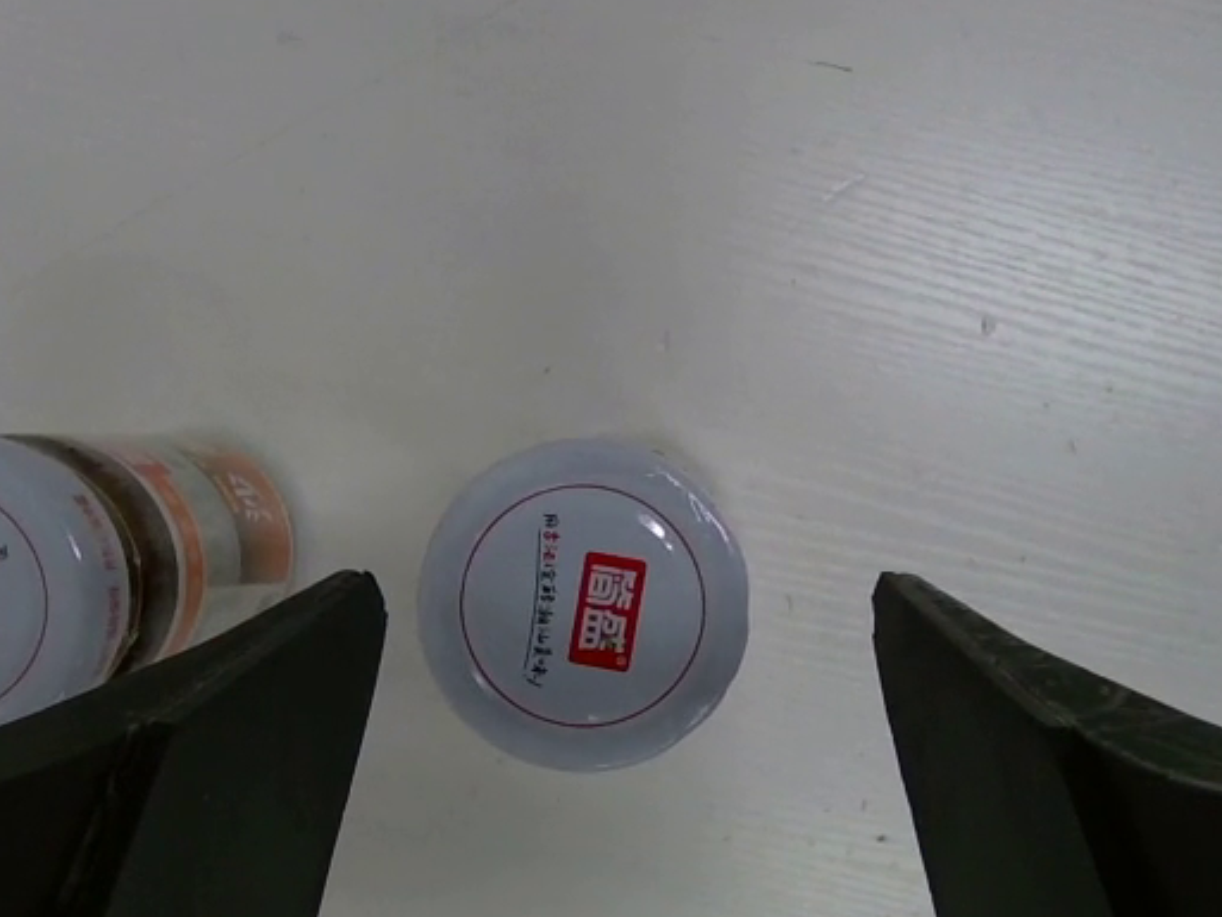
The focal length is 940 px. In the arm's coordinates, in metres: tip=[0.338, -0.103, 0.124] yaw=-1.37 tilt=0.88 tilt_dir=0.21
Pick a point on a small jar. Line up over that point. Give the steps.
Small jar: pixel (60, 560)
Going straight down, the gripper lands at: (630, 580)
Offset right in the picture ~ -0.105 m
Offset up in the picture ~ 0.003 m
Picture right, in the arm's axes = (cos(yaw), sin(yaw)) = (cos(-1.37), sin(-1.37)) = (0.199, -0.980)
Picture up, in the arm's axes = (-sin(yaw), cos(yaw)) = (0.980, 0.199)
Move = offset right * picture right + offset up * picture up = -0.105 * (0.199, -0.980) + 0.003 * (0.980, 0.199) = (-0.018, 0.103) m
Target = tip + move = (0.338, -0.103) + (-0.018, 0.103) = (0.320, 0.000) m
Length of the move = sqrt((-0.018)**2 + 0.103**2) = 0.105 m
Lined up already (within 0.02 m)? 0.105 >= 0.02, so no
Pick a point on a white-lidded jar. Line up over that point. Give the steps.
White-lidded jar: pixel (584, 596)
Going straight down, the gripper lands at: (630, 580)
Offset right in the picture ~ -0.008 m
Offset up in the picture ~ -0.004 m
Picture right, in the arm's axes = (cos(yaw), sin(yaw)) = (cos(-1.37), sin(-1.37)) = (0.199, -0.980)
Picture up, in the arm's axes = (-sin(yaw), cos(yaw)) = (0.980, 0.199)
Move = offset right * picture right + offset up * picture up = -0.008 * (0.199, -0.980) + (-0.004) * (0.980, 0.199) = (-0.006, 0.007) m
Target = tip + move = (0.338, -0.103) + (-0.006, 0.007) = (0.332, -0.096) m
Length of the move = sqrt((-0.006)**2 + 0.007**2) = 0.009 m
Lined up already (within 0.02 m)? 0.009 < 0.02, so yes
